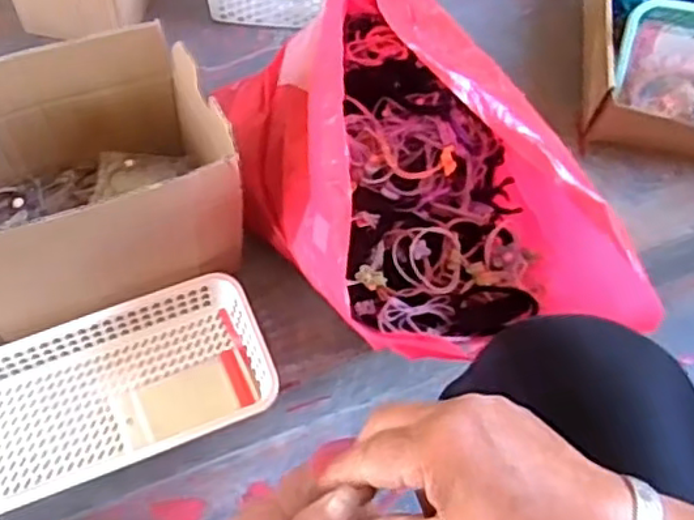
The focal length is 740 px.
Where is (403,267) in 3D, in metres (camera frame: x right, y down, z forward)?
(0.043, 0.004, 0.631)

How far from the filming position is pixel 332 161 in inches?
19.74

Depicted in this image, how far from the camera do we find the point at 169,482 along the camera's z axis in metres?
0.80

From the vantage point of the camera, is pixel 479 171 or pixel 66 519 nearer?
pixel 479 171

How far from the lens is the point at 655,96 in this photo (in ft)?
2.51

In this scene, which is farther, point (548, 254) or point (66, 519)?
point (66, 519)

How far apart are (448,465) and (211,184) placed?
11.32 inches

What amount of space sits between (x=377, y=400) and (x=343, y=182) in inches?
15.67

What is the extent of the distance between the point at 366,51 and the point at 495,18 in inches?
11.83

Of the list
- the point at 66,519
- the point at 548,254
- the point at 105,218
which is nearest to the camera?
the point at 105,218

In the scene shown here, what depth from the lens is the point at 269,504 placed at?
0.35 m

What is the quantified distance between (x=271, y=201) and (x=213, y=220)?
10.1 cm

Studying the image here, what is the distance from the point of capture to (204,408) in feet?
2.16

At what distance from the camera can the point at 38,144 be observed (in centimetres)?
64.0

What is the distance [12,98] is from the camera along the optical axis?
564mm

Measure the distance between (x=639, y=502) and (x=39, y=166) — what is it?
568 mm

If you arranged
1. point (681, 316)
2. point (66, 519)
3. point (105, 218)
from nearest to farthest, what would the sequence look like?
point (105, 218)
point (66, 519)
point (681, 316)

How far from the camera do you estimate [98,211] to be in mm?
499

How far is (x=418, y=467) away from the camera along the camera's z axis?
0.31m

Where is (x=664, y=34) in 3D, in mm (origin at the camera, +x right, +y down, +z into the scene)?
(314, -231, 789)

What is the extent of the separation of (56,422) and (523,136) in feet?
1.47

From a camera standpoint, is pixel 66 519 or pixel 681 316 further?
pixel 681 316

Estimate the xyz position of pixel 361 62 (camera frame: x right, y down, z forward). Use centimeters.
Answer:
(1.2, -18.6, 68.7)
